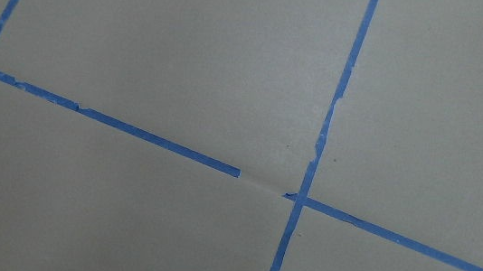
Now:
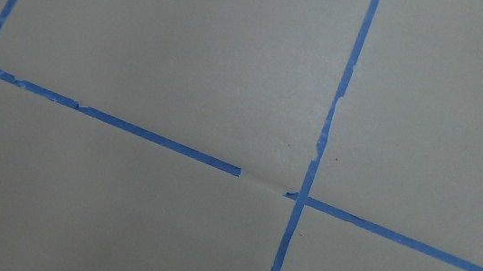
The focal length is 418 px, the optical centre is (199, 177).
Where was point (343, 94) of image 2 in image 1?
[341, 95]
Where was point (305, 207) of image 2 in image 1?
[304, 208]
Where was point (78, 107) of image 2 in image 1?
[78, 109]
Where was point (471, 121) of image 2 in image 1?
[469, 122]
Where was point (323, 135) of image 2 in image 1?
[322, 136]
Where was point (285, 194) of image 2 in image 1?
[284, 195]
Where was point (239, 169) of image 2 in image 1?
[238, 170]
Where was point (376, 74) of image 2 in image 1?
[374, 75]
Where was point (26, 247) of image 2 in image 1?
[26, 247]
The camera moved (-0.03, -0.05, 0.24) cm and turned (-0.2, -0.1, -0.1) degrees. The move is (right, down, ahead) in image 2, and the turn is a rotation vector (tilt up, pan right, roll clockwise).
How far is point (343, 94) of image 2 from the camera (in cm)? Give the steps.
Same point in image 1: (341, 95)
Lens distortion: small
Corrected for the turn = (341, 95) rotated by (0.2, 0.1, 0.1) degrees = (342, 94)
Disparity in x = 342 - 343 = -1 px, too small to triangulate
Estimated depth ~ 48.6 cm
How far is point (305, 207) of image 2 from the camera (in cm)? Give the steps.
Same point in image 1: (304, 208)
Lens distortion: small
Corrected for the turn = (304, 208) rotated by (0.2, 0.1, 0.1) degrees = (305, 207)
Disparity in x = 305 - 305 = 0 px, too small to triangulate
Estimated depth ~ 45.3 cm
